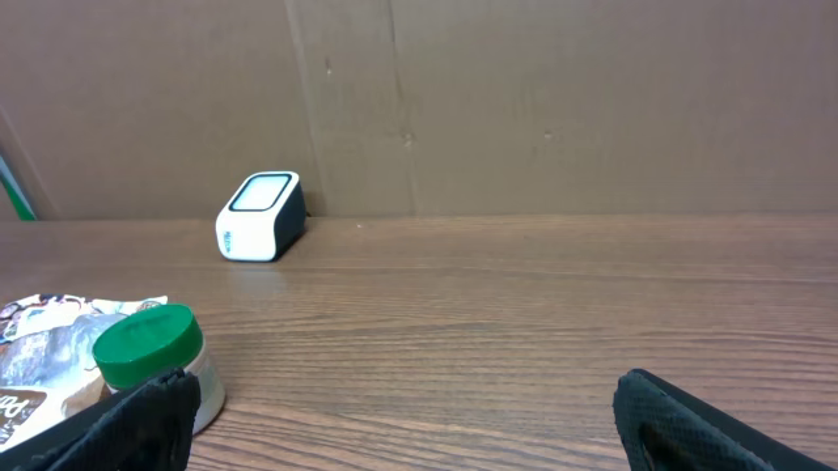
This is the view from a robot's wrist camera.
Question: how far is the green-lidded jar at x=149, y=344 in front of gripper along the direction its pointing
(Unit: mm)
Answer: The green-lidded jar at x=149, y=344: 160 mm.

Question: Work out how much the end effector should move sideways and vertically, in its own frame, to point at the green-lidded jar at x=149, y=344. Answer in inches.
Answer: Shift 7.3 in left and 4.7 in down.

